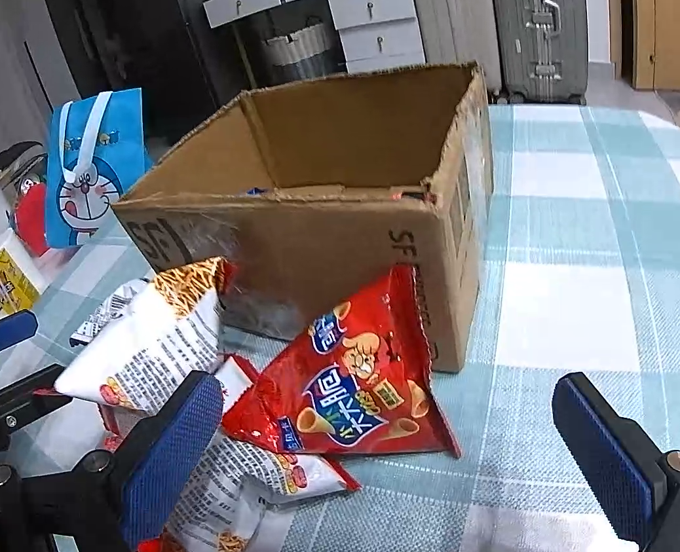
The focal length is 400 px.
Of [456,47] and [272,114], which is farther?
[456,47]

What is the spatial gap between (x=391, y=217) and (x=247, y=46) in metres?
2.061

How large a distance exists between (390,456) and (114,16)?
2.578m

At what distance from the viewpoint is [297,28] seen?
1.895m

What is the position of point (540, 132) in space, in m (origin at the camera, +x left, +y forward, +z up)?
(-0.195, 0.343, 0.142)

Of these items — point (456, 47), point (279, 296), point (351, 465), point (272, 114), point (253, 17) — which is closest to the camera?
point (351, 465)

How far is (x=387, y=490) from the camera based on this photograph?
0.160 metres

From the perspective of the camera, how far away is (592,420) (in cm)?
7.7

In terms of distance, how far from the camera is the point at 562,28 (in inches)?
43.27

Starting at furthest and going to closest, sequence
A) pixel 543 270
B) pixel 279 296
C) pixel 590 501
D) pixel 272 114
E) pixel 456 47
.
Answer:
pixel 456 47, pixel 272 114, pixel 543 270, pixel 279 296, pixel 590 501

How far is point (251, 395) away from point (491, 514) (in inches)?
4.37

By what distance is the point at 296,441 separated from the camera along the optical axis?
0.468ft

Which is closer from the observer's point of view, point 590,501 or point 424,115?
point 590,501

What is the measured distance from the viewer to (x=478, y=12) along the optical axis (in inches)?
47.47

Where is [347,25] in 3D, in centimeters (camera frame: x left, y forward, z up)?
(-0.4, 143.8, 103.2)

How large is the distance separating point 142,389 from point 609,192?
32.4 cm

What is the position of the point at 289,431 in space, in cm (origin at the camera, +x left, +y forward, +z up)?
(2.0, 14.3, -5.8)

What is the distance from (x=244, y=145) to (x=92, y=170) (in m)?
0.395

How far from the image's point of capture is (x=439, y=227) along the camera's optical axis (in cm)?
12.8

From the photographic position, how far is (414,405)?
0.493 ft

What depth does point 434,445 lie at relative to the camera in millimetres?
162

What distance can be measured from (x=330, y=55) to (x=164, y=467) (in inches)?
75.48

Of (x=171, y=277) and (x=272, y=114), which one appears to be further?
(x=272, y=114)
